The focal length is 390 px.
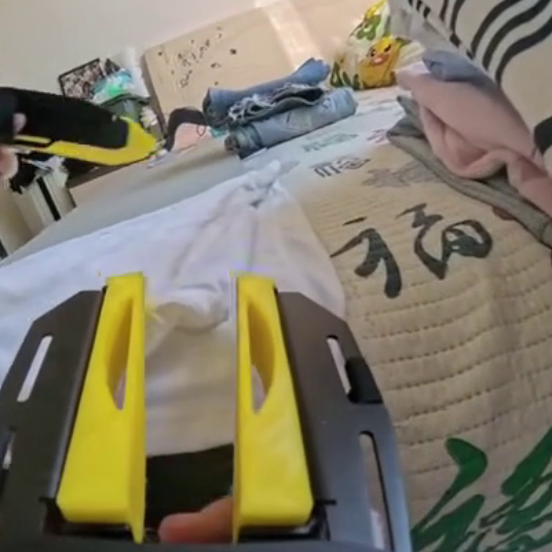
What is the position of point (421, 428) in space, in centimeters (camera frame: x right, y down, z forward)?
(8.2, 8.0, 19.8)

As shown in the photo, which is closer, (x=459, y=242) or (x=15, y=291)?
(x=459, y=242)

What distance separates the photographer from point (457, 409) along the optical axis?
19.7cm

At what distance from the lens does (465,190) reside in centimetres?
33.6

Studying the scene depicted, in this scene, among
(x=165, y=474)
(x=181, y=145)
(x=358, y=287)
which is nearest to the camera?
(x=165, y=474)

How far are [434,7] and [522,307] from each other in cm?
24.4

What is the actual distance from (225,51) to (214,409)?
2765mm

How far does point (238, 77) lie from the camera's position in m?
2.445

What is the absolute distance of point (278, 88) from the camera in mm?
859

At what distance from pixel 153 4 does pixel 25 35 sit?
3.519 feet

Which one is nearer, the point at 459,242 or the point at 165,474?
the point at 165,474

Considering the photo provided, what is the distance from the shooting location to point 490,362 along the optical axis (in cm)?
20.3

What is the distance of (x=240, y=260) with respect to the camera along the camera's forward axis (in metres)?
0.290

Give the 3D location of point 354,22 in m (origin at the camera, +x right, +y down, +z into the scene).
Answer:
(0.599, -1.666, 2.313)

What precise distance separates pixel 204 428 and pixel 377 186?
1.046 feet

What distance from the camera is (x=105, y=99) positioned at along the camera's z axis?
2.175 metres

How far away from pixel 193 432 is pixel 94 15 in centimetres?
316.3

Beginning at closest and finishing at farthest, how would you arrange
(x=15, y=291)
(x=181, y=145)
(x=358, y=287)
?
1. (x=358, y=287)
2. (x=15, y=291)
3. (x=181, y=145)

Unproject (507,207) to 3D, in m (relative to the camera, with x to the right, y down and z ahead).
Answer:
(0.179, -0.052, 0.276)

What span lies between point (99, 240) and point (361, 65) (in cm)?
163.2

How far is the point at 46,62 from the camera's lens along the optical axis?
2.389m

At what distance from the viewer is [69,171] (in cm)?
231.0
